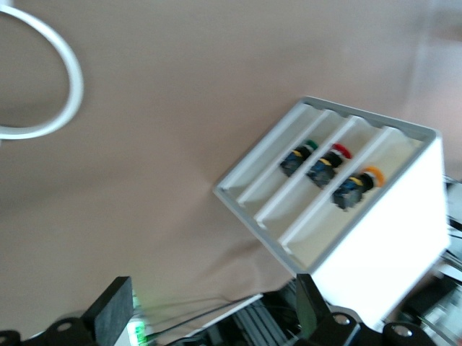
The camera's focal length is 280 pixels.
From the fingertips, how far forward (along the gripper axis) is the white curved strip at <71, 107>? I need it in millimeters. 243 mm
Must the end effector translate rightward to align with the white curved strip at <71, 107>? no
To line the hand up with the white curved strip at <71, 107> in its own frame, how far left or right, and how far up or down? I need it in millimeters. left by 221 mm; up by 139 mm
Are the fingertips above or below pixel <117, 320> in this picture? above
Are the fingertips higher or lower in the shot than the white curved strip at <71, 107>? lower
